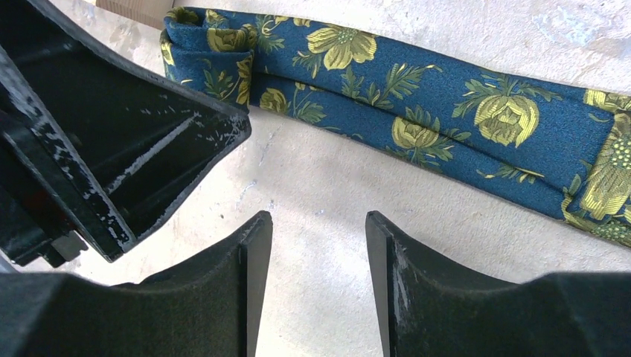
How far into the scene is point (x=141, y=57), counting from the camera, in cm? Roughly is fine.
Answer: 28 cm
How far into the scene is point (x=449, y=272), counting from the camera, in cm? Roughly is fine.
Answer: 8 cm
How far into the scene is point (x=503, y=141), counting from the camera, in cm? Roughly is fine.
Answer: 14 cm
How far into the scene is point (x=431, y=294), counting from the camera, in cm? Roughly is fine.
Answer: 6 cm
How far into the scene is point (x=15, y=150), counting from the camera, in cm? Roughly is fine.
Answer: 8 cm
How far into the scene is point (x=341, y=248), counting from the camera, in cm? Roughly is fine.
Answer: 20 cm
